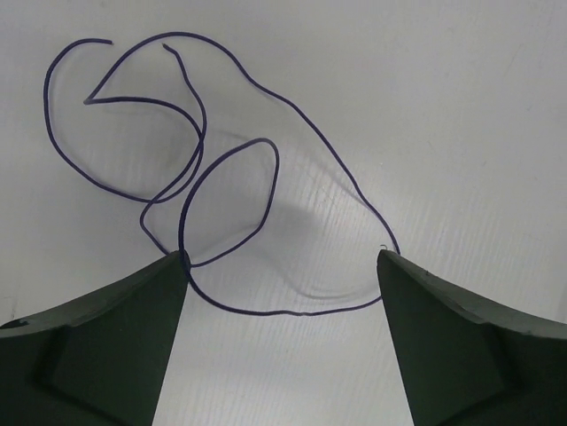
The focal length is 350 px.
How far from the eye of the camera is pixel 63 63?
171 millimetres

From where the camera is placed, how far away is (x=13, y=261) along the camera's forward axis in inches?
7.13

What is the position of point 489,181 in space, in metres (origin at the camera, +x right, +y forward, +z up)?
(0.128, 0.217, 0.023)

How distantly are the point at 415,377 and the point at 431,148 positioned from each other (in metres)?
0.143

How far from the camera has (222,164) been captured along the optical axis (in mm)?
190

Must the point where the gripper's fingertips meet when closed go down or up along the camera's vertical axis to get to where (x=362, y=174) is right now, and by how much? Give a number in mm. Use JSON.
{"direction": "up", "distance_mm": 43}

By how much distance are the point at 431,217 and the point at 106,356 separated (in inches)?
7.49

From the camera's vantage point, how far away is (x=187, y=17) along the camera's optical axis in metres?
0.177

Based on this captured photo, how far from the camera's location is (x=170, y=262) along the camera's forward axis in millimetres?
129

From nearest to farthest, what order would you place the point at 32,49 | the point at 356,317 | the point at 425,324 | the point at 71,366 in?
the point at 71,366
the point at 425,324
the point at 32,49
the point at 356,317

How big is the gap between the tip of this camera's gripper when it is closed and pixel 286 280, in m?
0.059

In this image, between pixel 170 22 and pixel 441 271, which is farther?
pixel 441 271

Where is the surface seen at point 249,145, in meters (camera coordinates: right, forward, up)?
(-0.020, 0.191, 0.040)

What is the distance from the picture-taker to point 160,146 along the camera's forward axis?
184mm

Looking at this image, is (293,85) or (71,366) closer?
(71,366)

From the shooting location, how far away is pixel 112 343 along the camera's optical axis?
8.6cm

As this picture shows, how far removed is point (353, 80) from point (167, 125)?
0.105 metres

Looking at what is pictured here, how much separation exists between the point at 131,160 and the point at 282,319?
0.123 metres

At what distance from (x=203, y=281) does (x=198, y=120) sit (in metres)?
0.089

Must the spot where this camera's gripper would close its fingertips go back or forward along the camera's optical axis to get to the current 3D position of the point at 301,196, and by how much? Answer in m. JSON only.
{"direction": "forward", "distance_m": 0.050}

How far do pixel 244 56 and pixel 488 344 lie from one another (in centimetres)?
17.2

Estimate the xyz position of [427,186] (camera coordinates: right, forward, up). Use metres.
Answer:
(0.086, 0.211, 0.019)

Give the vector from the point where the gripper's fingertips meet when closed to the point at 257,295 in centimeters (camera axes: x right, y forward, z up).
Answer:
(-1.5, 5.4, -2.8)

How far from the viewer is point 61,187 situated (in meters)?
0.179

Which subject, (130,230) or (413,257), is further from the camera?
(413,257)

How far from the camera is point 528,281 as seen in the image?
233mm

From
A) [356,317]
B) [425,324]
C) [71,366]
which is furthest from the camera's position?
[356,317]
